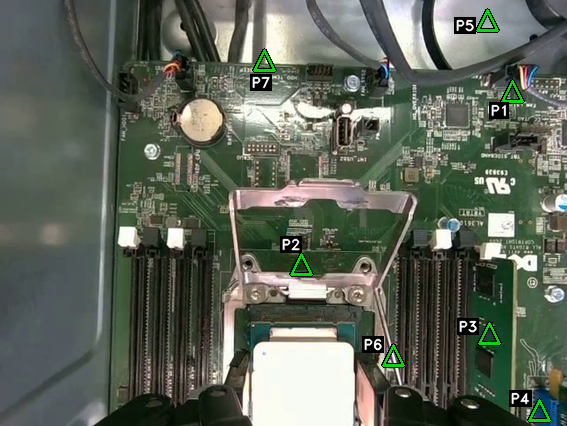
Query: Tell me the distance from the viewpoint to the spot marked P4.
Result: 16.5 centimetres
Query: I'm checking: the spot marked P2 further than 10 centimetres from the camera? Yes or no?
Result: yes
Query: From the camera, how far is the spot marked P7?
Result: 18.4 centimetres
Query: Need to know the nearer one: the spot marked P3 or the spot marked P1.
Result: the spot marked P3
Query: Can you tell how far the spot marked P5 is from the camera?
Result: 18.6 centimetres
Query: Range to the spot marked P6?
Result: 16.5 centimetres
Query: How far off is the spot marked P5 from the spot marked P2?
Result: 16.4 centimetres
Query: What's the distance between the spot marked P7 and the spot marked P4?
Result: 21.9 centimetres
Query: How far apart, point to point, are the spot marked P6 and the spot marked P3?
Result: 4.3 centimetres
